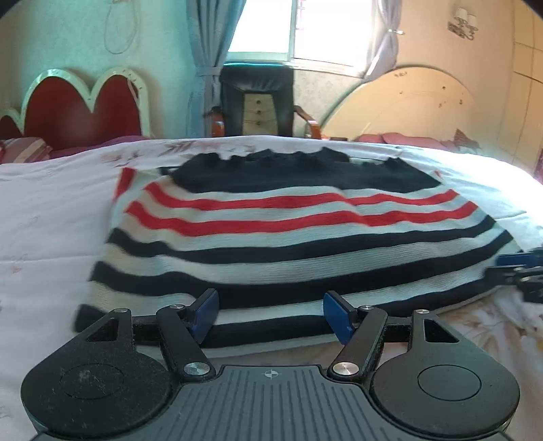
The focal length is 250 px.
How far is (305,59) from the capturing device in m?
1.384

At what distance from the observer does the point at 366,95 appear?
1.495 metres

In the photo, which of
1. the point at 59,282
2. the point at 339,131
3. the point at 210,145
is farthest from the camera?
the point at 339,131

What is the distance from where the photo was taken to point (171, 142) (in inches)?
15.60

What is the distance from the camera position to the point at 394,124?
1.649 m

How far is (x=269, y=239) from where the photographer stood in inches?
8.28

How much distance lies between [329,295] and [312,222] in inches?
4.20

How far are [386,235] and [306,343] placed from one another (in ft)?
0.416

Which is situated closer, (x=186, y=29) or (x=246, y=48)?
(x=186, y=29)

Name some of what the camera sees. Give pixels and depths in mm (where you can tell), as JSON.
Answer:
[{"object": "striped sweater", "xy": [292, 231], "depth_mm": 220}, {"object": "bed", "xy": [51, 217]}]

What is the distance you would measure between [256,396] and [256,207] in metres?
0.204

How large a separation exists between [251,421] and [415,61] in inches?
84.80

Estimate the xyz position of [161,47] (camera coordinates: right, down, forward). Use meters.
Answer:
(-0.668, -1.139, 1.122)

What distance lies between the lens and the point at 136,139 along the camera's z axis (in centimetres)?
130.6

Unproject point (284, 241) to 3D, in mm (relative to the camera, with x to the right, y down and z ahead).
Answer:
(10, 5, 210)

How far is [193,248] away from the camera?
0.198 m

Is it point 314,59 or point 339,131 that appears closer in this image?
point 314,59

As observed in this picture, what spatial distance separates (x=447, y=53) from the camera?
1.288 metres
